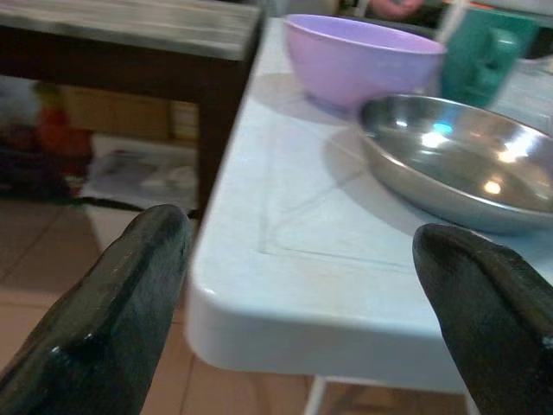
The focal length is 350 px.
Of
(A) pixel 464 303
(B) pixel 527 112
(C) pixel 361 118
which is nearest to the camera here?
(A) pixel 464 303

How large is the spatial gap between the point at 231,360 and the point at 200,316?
25 mm

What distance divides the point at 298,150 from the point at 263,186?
0.187ft

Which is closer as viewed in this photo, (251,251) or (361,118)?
(251,251)

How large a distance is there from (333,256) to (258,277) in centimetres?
4.0

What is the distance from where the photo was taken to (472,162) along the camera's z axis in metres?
0.27

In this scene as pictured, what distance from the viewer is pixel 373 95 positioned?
12.06 inches

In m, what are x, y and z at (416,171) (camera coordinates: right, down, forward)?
(0.077, -0.019, 0.199)

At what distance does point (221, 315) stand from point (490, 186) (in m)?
0.21

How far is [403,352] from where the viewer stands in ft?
0.49

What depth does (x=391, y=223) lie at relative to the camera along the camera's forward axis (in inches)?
7.87

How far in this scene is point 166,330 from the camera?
0.280ft

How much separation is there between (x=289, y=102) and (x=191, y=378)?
0.74m

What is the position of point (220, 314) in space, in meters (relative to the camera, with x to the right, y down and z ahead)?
(-0.025, 0.046, 0.148)

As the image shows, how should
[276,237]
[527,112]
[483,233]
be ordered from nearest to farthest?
[276,237] → [483,233] → [527,112]

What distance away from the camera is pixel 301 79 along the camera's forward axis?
1.142ft

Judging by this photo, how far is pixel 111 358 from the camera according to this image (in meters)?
0.06

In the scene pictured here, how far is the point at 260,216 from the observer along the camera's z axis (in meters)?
0.19

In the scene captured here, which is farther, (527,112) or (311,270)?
(527,112)

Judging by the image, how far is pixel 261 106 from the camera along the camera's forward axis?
31.5cm

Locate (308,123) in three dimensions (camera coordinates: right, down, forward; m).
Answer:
(0.024, -0.069, 0.295)

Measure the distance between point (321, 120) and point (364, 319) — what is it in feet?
0.66

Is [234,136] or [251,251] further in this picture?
[234,136]
